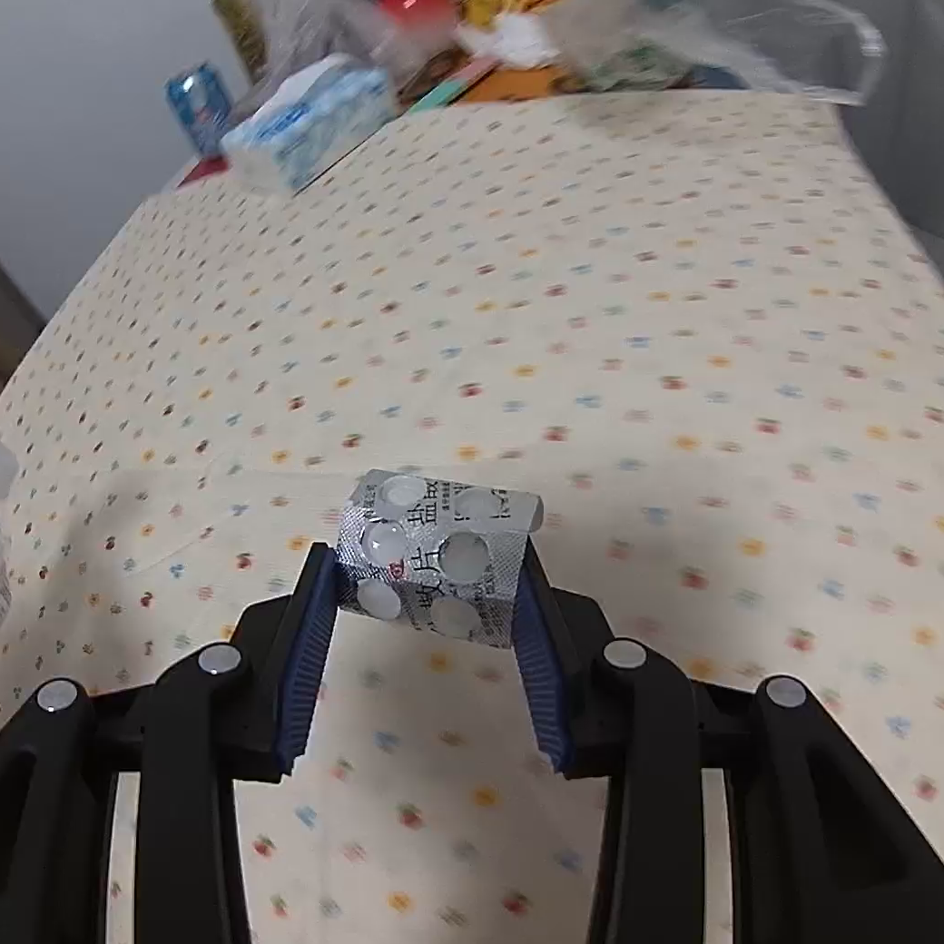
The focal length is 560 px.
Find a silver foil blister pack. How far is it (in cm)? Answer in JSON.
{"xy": [428, 551], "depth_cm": 10.8}
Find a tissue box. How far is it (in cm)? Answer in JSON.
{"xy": [338, 101], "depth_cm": 41.0}
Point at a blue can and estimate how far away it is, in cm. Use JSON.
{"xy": [197, 93], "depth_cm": 50.9}
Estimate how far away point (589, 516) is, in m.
0.195
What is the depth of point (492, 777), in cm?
14.8
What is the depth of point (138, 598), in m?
0.228
